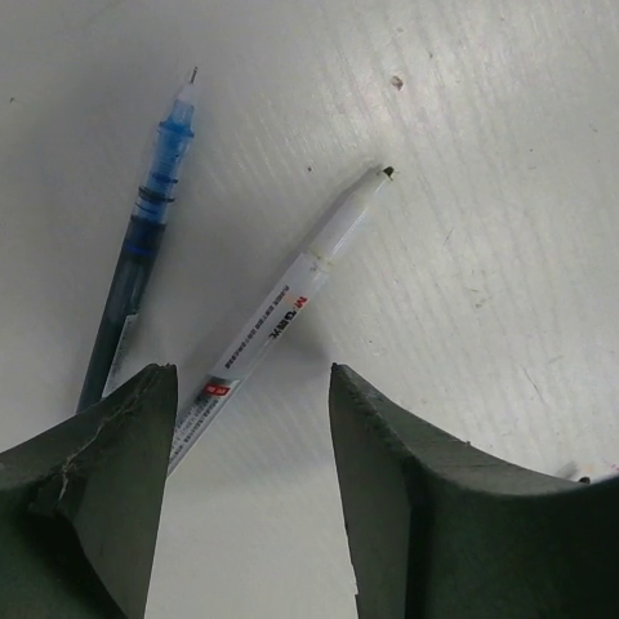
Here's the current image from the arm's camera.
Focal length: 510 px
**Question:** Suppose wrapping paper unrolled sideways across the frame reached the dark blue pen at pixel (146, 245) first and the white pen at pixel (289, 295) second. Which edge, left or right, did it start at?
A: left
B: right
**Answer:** A

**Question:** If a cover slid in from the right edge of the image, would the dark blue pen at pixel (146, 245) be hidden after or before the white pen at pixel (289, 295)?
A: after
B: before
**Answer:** A

